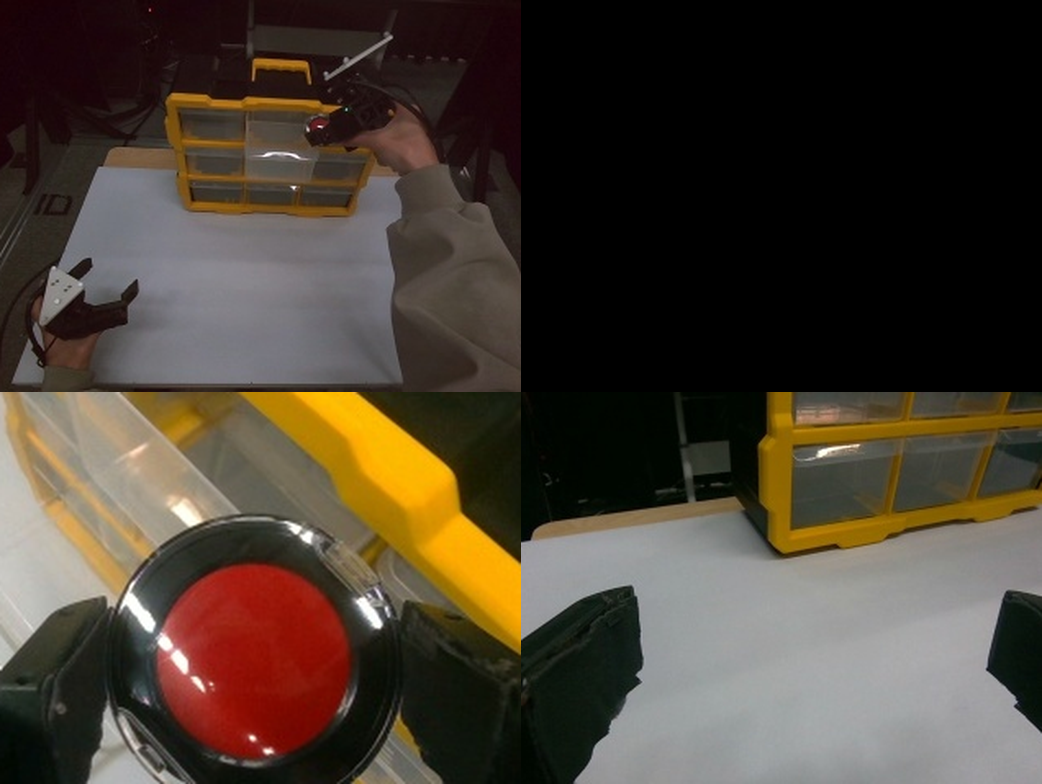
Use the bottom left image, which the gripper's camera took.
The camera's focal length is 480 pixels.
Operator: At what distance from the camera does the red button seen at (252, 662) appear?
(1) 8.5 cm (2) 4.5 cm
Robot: 1
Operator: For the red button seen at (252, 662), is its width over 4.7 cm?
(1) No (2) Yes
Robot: 1
